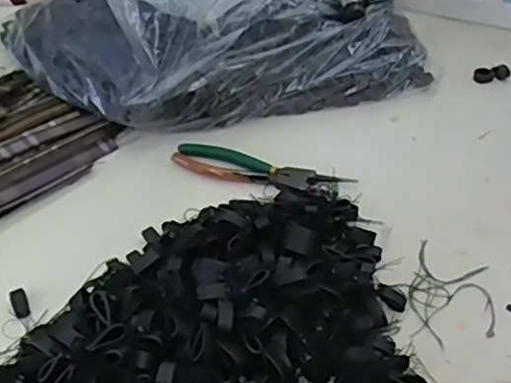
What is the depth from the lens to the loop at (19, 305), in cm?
42.7
